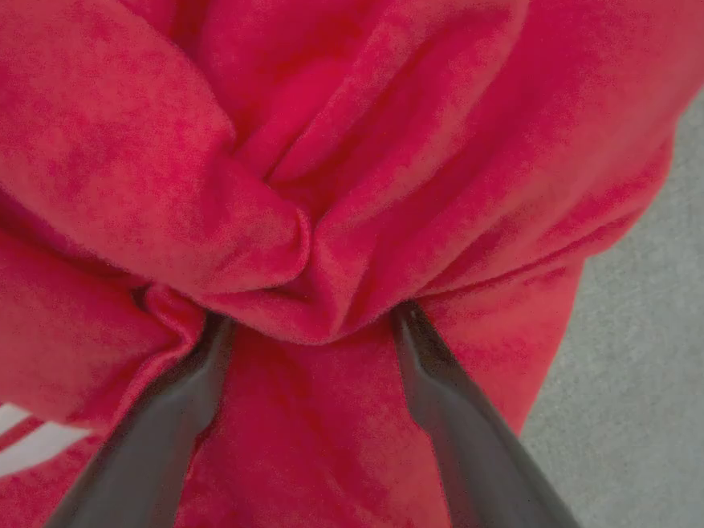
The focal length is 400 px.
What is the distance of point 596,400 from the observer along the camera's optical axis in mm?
137

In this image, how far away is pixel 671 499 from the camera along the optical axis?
7.16 inches

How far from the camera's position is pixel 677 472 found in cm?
17.5

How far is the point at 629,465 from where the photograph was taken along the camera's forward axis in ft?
0.519

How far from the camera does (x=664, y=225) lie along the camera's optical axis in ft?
0.400

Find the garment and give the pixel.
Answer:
(123, 172)

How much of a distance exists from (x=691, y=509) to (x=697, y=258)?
0.141m

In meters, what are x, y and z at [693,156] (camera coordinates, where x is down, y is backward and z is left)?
(-0.031, -0.118, -0.096)

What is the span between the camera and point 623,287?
0.407 feet

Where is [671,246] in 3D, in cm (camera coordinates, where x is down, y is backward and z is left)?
(-0.5, -12.6, -9.6)

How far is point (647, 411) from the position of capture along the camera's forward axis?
149mm

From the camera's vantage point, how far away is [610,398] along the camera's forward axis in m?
0.140
